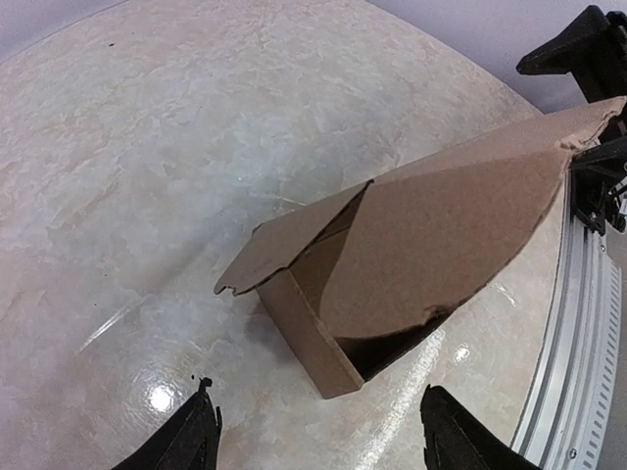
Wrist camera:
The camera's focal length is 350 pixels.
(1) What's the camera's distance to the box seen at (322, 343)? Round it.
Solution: 17 cm
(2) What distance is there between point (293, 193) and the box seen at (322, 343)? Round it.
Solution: 14 cm
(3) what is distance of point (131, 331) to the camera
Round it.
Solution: 20 cm
